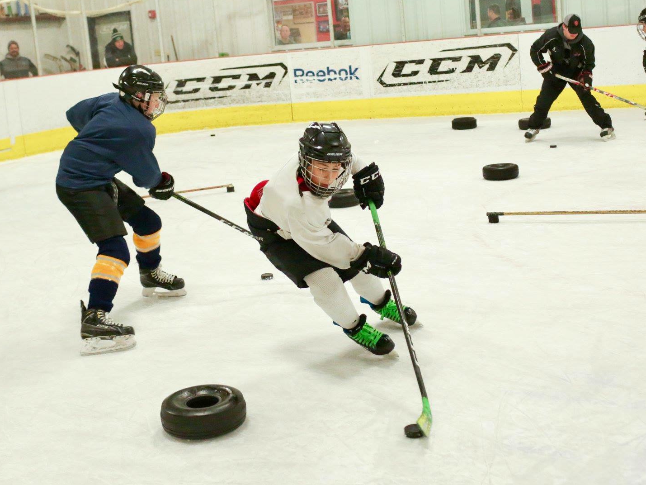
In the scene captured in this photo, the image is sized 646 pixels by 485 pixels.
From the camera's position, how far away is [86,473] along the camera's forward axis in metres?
2.26

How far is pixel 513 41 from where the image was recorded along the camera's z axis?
29.6 ft

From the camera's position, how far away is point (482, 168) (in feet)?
20.6

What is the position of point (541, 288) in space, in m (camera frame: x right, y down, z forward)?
(0.94, 0.20, 3.52)

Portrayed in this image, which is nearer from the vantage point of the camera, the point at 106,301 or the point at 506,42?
the point at 106,301

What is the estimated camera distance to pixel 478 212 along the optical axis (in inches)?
196

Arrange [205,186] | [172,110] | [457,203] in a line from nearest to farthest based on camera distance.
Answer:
[457,203] < [205,186] < [172,110]

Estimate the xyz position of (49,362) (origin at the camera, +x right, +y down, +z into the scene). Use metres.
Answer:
(-1.06, 0.47, 3.16)

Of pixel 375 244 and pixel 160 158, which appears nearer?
pixel 375 244

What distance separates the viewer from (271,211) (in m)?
2.78

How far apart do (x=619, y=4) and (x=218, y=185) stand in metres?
6.18

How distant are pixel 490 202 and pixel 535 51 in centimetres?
251

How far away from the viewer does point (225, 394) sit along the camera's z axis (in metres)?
2.52

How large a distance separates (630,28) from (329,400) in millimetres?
7349

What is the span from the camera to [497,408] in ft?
8.04

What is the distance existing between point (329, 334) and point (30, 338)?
1301mm

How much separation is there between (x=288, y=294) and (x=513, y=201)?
81.4 inches

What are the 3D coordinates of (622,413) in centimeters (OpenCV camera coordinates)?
(86, 49, 237)

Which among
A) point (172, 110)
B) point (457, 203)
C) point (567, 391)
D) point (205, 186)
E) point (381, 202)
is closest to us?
point (567, 391)

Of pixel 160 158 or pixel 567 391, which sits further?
pixel 160 158

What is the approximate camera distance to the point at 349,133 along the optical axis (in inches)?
349

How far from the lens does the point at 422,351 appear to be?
9.59 feet

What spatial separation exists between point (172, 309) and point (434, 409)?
1.59m
